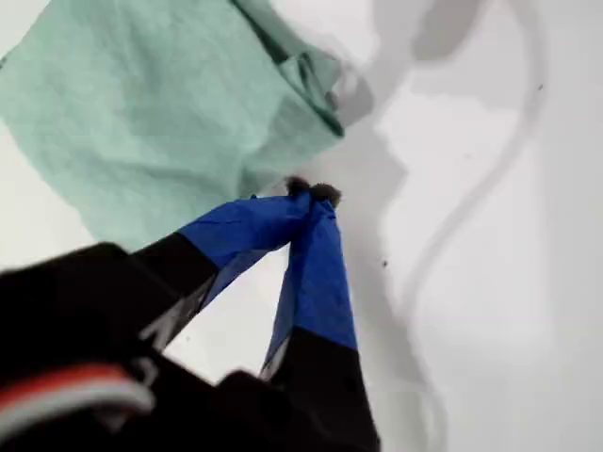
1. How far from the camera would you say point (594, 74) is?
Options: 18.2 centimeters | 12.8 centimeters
18.2 centimeters
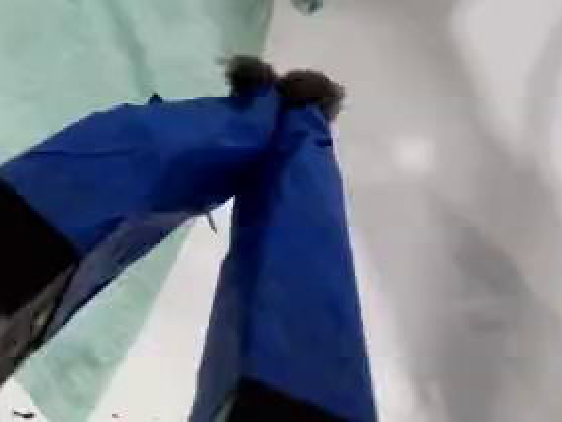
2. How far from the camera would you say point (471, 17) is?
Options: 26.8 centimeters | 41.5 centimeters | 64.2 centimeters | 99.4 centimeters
26.8 centimeters
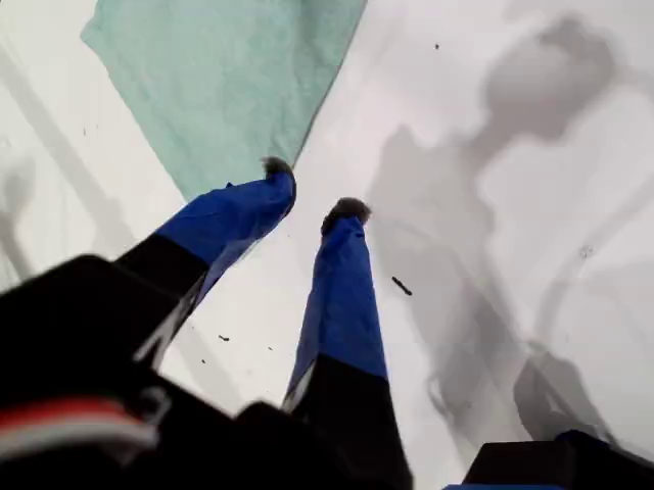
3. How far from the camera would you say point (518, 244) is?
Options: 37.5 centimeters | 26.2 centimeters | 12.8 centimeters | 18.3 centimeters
26.2 centimeters
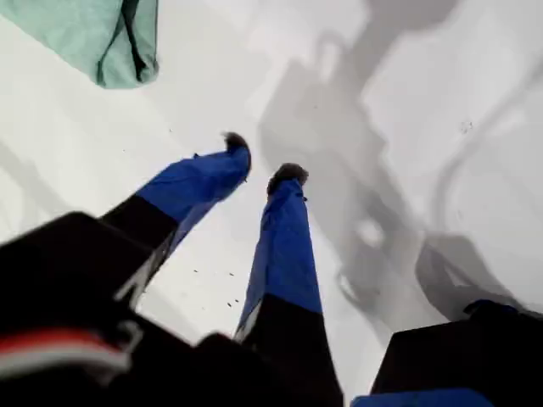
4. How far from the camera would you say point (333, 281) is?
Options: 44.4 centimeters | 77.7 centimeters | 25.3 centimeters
25.3 centimeters
